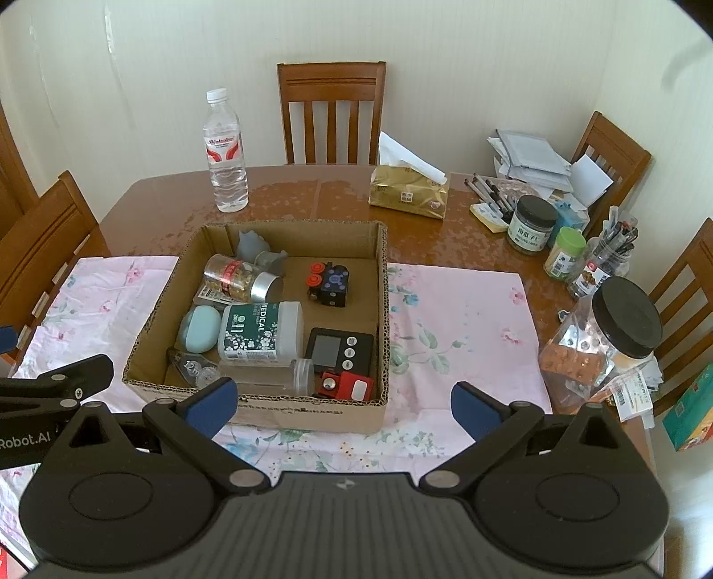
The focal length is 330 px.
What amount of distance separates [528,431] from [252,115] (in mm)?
1397

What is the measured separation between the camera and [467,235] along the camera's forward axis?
519 millimetres

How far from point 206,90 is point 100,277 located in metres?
1.010

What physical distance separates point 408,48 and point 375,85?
201 mm

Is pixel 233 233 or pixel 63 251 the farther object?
pixel 63 251

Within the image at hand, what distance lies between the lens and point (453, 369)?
36.3 centimetres

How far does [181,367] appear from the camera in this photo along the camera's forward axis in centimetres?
33.6

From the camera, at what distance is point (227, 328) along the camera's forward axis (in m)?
0.325

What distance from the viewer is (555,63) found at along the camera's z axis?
0.846 metres

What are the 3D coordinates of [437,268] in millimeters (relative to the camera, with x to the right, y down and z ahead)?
(132, -53, 464)

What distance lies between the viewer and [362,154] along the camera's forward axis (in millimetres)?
1215

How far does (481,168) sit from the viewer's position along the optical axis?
128.9 centimetres

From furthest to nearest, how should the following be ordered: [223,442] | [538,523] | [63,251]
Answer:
1. [63,251]
2. [223,442]
3. [538,523]

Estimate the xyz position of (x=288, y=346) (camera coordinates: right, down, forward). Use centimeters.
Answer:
(-5.5, 3.9, 31.6)

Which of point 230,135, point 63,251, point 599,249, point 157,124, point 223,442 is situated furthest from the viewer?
point 157,124

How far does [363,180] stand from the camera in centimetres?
62.2

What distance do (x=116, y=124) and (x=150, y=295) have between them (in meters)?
1.305

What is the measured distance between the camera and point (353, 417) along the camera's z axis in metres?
0.277

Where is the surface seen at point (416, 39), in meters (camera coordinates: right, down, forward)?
(0.254, -0.955, 0.887)

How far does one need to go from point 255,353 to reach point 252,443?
9.4 cm

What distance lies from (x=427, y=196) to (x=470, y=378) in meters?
0.307

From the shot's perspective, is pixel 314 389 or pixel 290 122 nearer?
pixel 314 389
